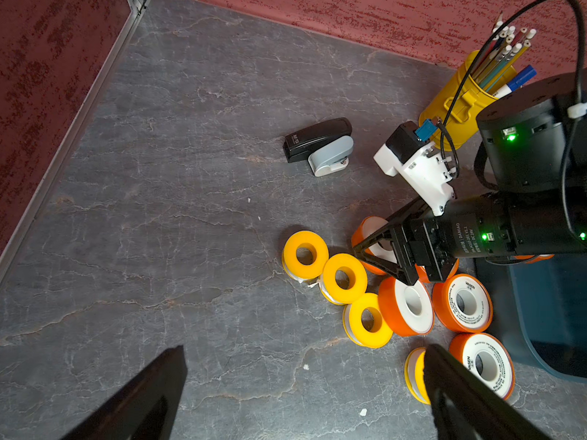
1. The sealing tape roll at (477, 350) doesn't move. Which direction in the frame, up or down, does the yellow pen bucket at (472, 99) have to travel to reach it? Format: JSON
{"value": "down"}
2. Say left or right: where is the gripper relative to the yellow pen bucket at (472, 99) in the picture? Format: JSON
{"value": "left"}
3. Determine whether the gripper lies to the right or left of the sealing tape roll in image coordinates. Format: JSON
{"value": "left"}
